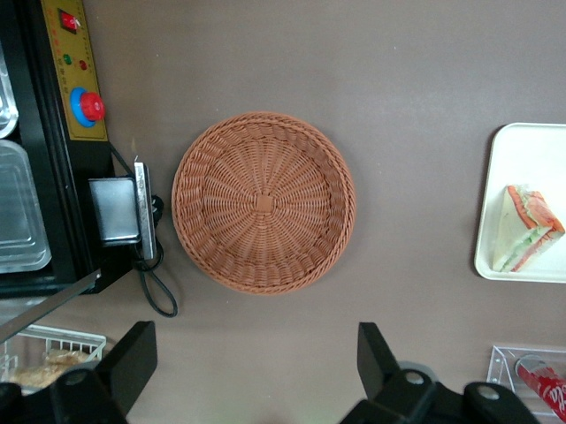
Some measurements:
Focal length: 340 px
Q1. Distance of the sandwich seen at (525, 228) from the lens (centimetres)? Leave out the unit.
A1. 49.4

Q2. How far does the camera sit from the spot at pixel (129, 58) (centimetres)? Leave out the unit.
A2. 56.1

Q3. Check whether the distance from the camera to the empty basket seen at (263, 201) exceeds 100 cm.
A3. No.

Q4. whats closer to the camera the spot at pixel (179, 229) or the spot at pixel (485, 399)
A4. spot at pixel (485, 399)

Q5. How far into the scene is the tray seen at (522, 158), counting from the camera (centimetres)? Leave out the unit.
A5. 55.9

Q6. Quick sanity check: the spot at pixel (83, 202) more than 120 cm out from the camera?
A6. No.

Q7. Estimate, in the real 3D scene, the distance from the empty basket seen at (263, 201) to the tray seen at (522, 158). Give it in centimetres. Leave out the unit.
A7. 43.1

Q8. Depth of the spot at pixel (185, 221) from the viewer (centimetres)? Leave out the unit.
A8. 56.1

